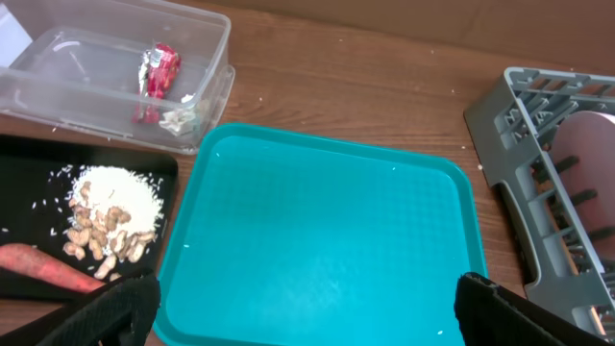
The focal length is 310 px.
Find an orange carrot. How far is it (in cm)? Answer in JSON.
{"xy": [24, 259], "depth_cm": 32.1}
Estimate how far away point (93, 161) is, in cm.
41.2
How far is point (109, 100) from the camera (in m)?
0.378
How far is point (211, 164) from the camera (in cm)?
44.7
